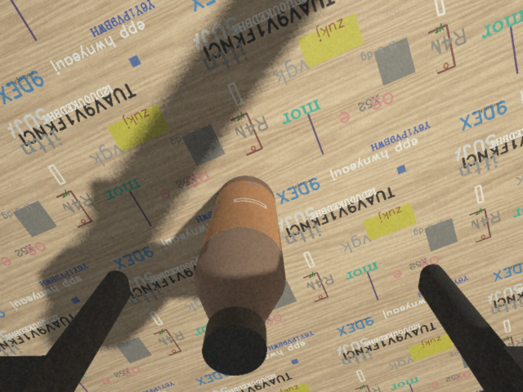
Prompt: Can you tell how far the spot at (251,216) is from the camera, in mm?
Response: The spot at (251,216) sits about 231mm away.

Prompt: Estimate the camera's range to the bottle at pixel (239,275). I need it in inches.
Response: It's roughly 7.1in from the lens.

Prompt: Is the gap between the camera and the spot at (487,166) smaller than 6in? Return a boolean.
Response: False

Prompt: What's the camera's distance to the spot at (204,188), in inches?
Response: The camera is 12.6in from the spot at (204,188).

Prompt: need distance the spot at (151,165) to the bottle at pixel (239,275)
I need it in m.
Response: Somewhere around 0.172m.

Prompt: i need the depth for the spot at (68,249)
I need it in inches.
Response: It's roughly 13.4in from the lens.

